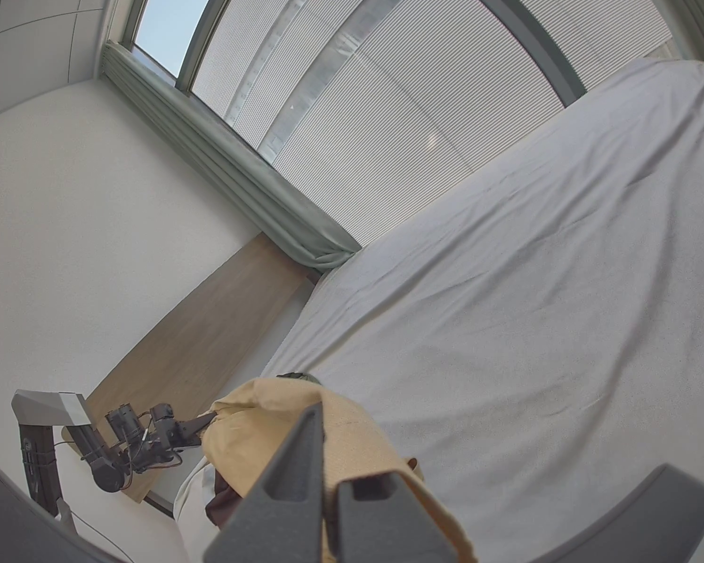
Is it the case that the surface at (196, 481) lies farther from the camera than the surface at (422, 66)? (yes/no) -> no
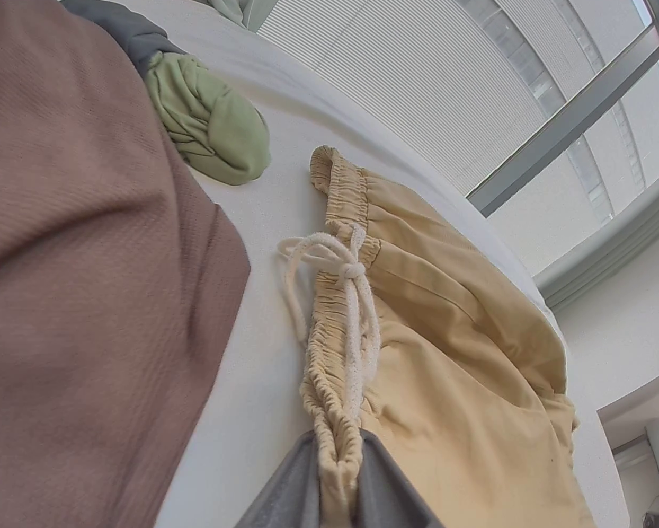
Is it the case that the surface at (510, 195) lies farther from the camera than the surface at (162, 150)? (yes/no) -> yes
